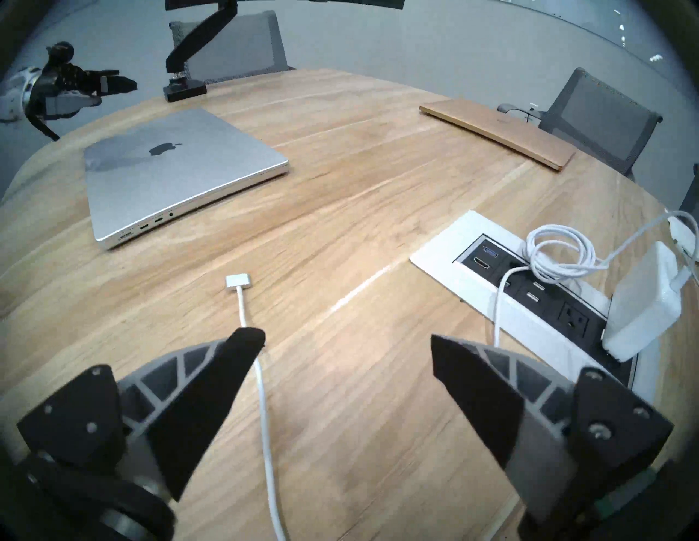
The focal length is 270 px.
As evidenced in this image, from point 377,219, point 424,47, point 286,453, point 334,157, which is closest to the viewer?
point 286,453

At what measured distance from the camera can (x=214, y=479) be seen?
0.118 metres

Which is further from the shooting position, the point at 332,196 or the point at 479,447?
the point at 332,196

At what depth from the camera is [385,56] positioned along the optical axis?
219.9 centimetres

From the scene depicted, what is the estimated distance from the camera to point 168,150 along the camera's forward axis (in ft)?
1.073

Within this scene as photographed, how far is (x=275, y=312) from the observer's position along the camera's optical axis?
19.1 cm

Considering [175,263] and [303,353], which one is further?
[175,263]

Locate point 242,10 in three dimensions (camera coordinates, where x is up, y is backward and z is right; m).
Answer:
(1.665, -1.407, -0.676)

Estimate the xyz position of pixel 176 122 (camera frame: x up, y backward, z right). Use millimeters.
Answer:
(236, -396, -280)

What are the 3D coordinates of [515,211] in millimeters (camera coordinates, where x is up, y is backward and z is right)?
(64, -299, 203)

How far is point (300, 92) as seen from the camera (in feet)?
1.921

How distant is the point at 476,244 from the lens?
0.829 feet

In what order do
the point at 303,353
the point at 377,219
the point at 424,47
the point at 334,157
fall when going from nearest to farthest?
the point at 303,353 → the point at 377,219 → the point at 334,157 → the point at 424,47

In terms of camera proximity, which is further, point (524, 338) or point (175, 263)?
point (175, 263)

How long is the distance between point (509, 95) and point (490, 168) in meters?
2.077

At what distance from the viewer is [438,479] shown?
125 millimetres

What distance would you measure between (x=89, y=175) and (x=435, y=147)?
498 mm

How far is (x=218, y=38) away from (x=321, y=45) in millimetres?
1399

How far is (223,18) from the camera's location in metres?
0.488

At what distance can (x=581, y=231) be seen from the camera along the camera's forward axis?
28.6cm

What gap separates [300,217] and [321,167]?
10.7 centimetres

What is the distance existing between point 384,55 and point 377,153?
2.547 metres

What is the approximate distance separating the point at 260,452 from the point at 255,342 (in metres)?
0.079
